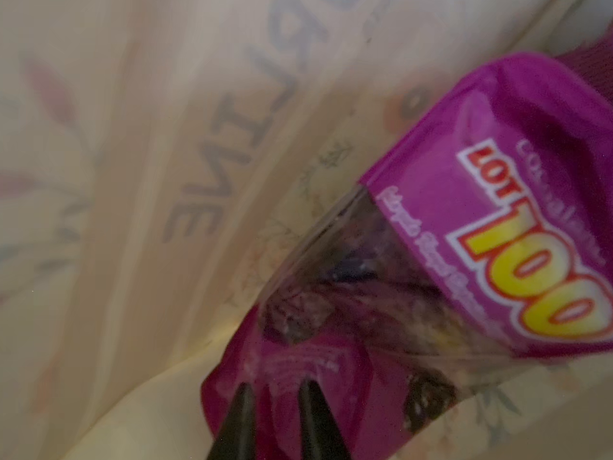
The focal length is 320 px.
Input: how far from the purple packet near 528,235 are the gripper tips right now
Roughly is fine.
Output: 8 centimeters
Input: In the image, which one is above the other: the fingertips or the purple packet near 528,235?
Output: the purple packet near 528,235
